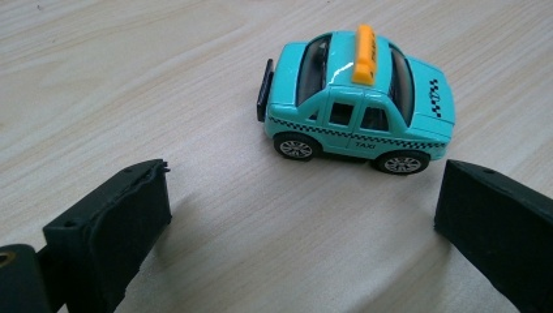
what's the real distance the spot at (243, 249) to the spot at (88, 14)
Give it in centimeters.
About 14.6 cm
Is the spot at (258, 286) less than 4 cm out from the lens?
No
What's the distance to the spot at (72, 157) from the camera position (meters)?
About 0.110 m
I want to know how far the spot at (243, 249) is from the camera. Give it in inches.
About 3.7 in
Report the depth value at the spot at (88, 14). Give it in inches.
About 5.7 in
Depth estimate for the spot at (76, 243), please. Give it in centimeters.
About 5.4 cm
